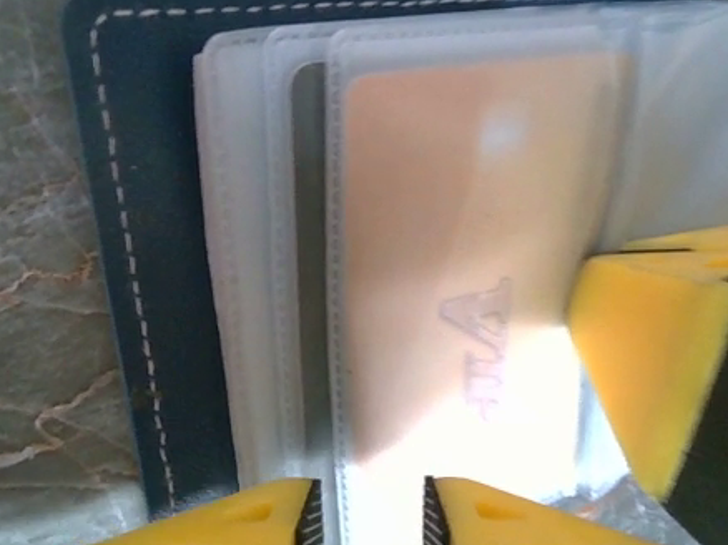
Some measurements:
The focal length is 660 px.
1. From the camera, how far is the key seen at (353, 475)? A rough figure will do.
I'd need a view that shows the key, and this one doesn't.
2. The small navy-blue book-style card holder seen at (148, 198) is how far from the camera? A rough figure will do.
8 cm
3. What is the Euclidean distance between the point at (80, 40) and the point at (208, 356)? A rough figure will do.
4 cm
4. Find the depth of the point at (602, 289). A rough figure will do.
11 cm
